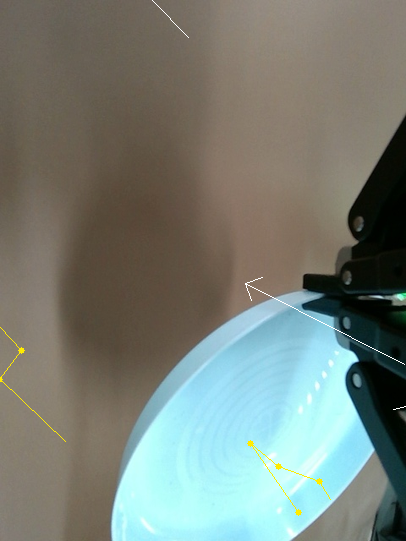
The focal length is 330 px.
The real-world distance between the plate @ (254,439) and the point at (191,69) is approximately 32 cm.
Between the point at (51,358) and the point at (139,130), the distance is 22 cm.
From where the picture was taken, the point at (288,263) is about 46 cm away.
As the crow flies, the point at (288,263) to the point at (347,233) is 15 cm.
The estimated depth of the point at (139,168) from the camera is 30 cm.
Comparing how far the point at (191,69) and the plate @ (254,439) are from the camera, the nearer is the plate @ (254,439).
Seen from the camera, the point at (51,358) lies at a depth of 28 cm.
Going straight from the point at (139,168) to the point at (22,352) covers 19 cm.
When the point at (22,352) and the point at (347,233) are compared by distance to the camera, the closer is the point at (22,352).
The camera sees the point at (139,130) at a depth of 29 cm.
